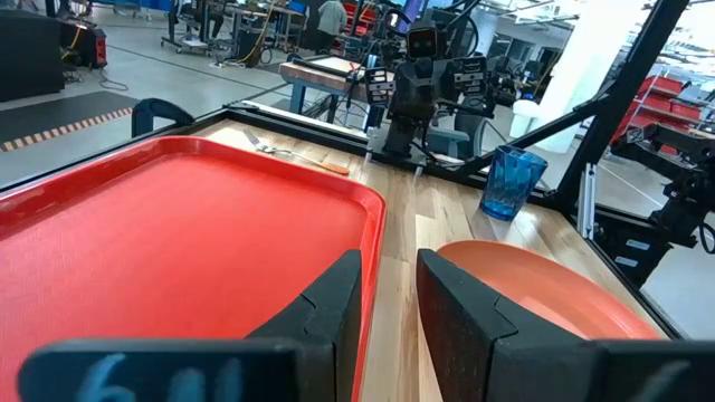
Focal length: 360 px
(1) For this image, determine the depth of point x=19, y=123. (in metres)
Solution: 2.4
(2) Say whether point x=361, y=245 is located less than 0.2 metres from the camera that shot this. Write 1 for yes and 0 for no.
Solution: 0
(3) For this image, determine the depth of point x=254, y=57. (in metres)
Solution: 5.3
